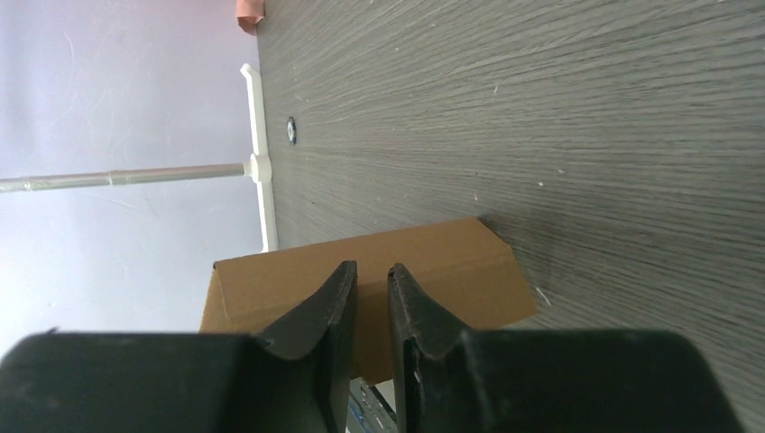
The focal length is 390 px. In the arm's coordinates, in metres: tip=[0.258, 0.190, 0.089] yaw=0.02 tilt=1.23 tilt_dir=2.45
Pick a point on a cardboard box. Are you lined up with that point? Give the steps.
Cardboard box: pixel (457, 259)
Spot straight below the gripper: (460, 254)
Gap right in the image ≈ -0.003 m
Gap up in the image ≈ -0.003 m
Image right, in the arm's axes = (cos(yaw), sin(yaw)) = (cos(0.02), sin(0.02)) = (1.000, 0.020)
Image up, in the arm's axes = (-sin(yaw), cos(yaw)) = (-0.020, 1.000)
Move = gap right × image right + gap up × image up = -0.003 × (1.000, 0.020) + (-0.003) × (-0.020, 1.000) = (-0.003, -0.003) m
New position = tip + move = (0.258, 0.190) + (-0.003, -0.003) = (0.255, 0.187) m
Distance to move = √((-0.003)² + (-0.003)²) = 0.004 m
Lined up (within 0.02 m)? 0.004 < 0.02, so yes
